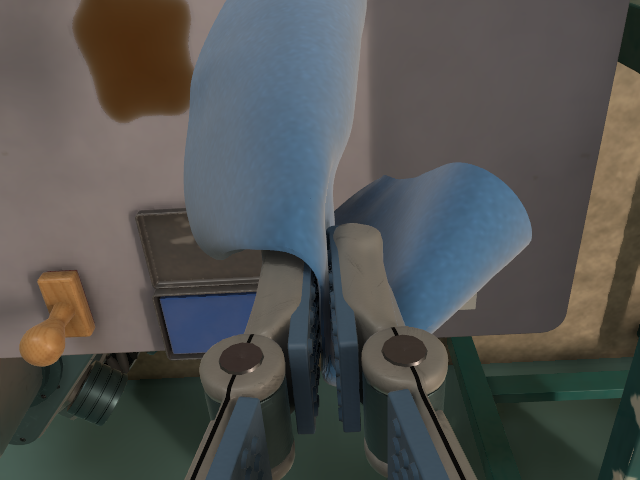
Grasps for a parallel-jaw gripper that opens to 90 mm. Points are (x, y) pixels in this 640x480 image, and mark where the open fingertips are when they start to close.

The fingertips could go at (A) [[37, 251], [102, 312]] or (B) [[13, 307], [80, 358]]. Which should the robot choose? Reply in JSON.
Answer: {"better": "B", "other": "misses"}

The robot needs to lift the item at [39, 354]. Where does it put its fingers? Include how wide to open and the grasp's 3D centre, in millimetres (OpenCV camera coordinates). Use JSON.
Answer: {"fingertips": [[22, 299], [70, 362]], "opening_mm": 67, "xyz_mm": [-215, 73, 455]}

